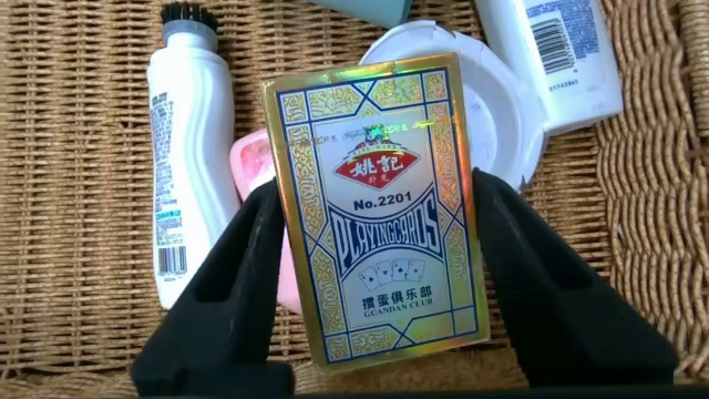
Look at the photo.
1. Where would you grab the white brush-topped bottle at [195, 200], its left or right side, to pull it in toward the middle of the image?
Right
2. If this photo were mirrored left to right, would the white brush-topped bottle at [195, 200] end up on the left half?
No
